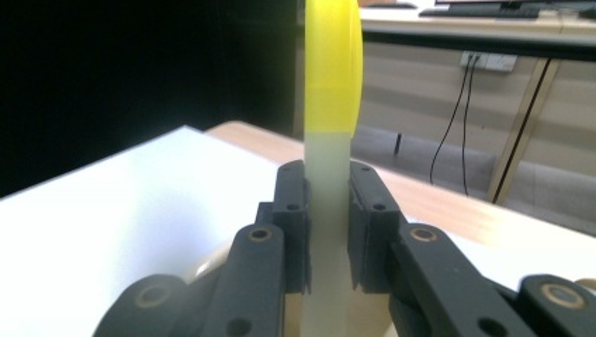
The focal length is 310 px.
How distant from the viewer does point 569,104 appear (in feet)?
3.405

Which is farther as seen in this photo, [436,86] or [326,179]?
[436,86]

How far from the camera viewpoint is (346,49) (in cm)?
8.5

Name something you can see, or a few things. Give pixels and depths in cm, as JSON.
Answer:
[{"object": "yellow-capped marker", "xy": [328, 132], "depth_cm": 8.9}]

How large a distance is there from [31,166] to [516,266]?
0.761 meters

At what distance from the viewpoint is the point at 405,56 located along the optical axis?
1.241 meters

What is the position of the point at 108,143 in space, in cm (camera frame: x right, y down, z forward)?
(-42.0, -5.4, 67.7)

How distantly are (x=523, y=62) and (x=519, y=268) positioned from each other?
42.73 inches

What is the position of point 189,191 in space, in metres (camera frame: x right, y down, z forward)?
(-0.125, 0.027, 0.353)

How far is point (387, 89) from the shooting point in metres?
1.346

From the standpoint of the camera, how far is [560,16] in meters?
1.097

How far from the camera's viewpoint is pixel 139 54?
686 millimetres

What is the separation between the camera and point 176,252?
0.275 m

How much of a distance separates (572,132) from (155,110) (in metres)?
1.353

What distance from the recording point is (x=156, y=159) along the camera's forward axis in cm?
42.3

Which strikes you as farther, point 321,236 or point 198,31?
point 198,31

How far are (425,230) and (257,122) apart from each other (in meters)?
1.045
